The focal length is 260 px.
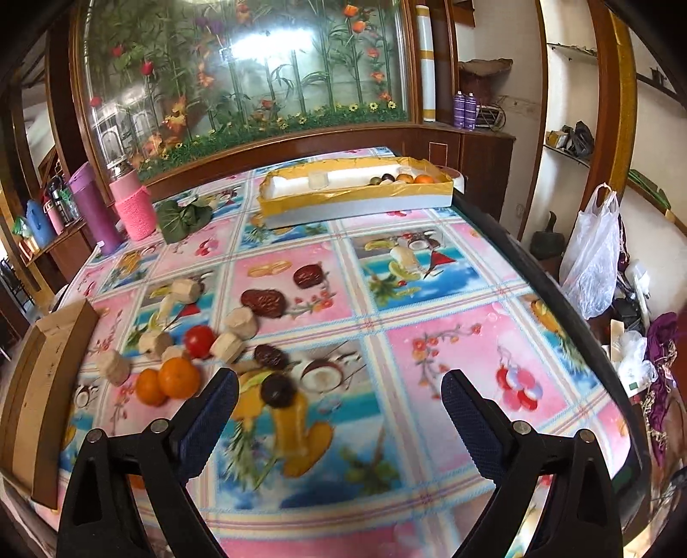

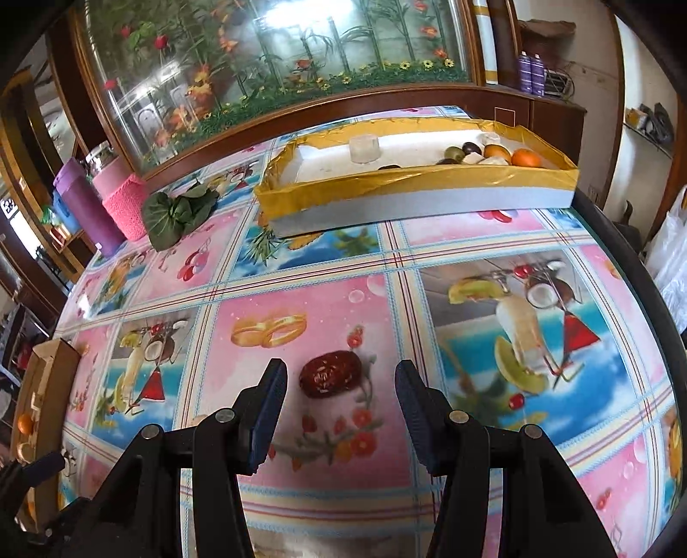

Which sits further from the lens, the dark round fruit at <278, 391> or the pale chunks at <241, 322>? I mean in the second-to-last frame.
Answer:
pale chunks
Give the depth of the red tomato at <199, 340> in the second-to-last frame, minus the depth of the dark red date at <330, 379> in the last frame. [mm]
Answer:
78
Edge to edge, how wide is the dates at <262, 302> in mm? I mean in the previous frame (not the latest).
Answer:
26
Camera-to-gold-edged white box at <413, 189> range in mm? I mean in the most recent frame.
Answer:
175
